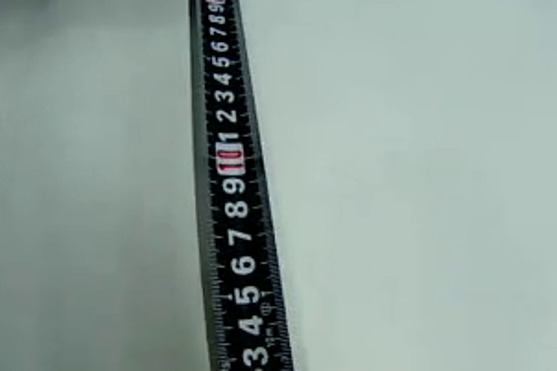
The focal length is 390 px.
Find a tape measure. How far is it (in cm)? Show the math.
Pixel: (237, 246)
Edge pixels: (200, 210), (268, 200)
Apparent span = sqrt((268 - 200)^2 + (210 - 200)^2) = 69 px
Physical span ≈ 2.3 cm
Distance from the camera = focal length * physical span / apparent span = 390 * 2.3 / 69 = 13.0 cm
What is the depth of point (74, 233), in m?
0.144
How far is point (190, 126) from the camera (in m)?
0.156
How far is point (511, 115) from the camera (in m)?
0.161
